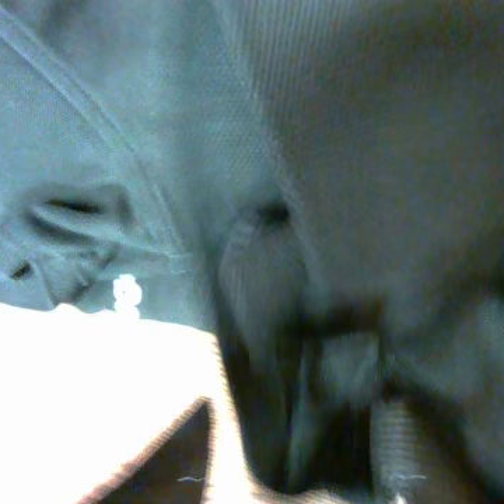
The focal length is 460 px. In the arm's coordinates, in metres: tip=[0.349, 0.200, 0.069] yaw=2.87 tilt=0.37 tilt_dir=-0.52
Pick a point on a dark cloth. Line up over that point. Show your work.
Dark cloth: at (422, 188)
Going straight down, the gripper lands at: (364, 306)
Gap right in the image ~ 0.015 m
Gap up in the image ~ 0.040 m
Image right, in the arm's axes = (cos(yaw), sin(yaw)) = (cos(2.87), sin(2.87)) = (-0.963, 0.268)
Image up, in the arm's axes = (-sin(yaw), cos(yaw)) = (-0.268, -0.963)
Move = gap right * image right + gap up * image up = 0.015 * (-0.963, 0.268) + 0.040 * (-0.268, -0.963) = (-0.025, -0.034) m
Goal = tip + move = (0.349, 0.200) + (-0.025, -0.034) = (0.324, 0.166) m
Length of the move = sqrt((-0.025)**2 + (-0.034)**2) = 0.042 m
Lined up to begin with (within 0.02 m)? 0.042 >= 0.02, so no
